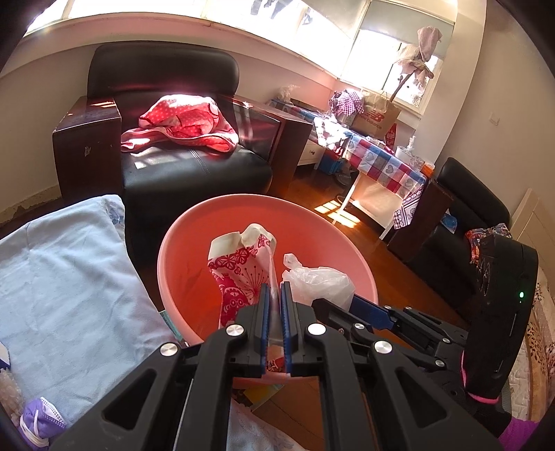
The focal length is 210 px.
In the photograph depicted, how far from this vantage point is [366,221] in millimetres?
1502

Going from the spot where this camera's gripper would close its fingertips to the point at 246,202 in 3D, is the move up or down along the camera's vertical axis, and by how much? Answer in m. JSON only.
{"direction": "up", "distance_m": 0.077}

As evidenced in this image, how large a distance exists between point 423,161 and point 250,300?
1526mm

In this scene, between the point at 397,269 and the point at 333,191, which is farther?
the point at 333,191

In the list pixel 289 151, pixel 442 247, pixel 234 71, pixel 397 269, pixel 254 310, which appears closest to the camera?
pixel 254 310

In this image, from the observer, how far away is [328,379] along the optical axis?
0.174ft

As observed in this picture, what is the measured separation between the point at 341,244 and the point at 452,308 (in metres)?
1.453

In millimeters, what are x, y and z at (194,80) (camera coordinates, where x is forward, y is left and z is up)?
(790, 396, 760)

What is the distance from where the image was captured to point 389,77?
1.425 m

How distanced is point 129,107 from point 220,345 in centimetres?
97.9

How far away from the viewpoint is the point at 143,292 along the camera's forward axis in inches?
6.68

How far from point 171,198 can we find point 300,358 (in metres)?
0.601

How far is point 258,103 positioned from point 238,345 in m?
1.090

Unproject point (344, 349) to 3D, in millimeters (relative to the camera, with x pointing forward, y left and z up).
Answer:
(65, -24, -40)

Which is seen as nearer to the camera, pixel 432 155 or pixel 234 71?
pixel 234 71

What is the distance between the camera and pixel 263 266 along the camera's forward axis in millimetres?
130

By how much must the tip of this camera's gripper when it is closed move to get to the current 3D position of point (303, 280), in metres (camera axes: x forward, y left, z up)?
(0.042, -0.023, -0.003)

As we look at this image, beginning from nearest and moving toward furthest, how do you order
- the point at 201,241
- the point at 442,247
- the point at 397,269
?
the point at 201,241 < the point at 442,247 < the point at 397,269

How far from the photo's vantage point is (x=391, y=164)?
44.04 inches

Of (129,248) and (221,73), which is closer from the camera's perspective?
(129,248)

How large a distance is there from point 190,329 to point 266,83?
1.722 metres

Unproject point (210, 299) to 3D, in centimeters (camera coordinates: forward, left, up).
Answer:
(32.7, 10.6, -10.5)

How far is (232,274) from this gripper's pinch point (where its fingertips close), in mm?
31

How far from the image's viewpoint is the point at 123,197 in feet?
1.505

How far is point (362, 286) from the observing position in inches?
8.99

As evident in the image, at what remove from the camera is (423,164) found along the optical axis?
114.1 cm

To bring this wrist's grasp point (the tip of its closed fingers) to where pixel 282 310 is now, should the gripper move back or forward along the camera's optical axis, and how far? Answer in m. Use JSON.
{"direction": "back", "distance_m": 0.032}
